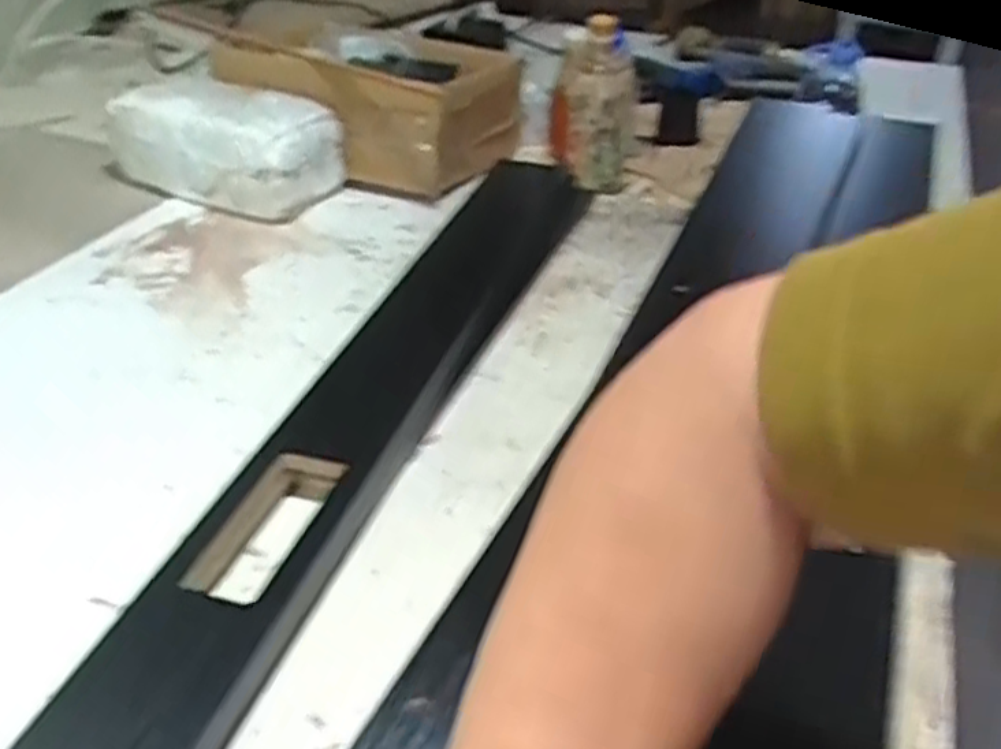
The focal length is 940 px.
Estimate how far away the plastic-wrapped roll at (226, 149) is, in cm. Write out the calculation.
Endpoints: (107, 122), (346, 173)
True size ≈ 27.6 cm
Size in pixels = √((346 − 107)² + (173 − 122)²) = 244 px
Depth = focal length × true size / size in pixels = 940 × 27.6 / 244 = 106.3 cm
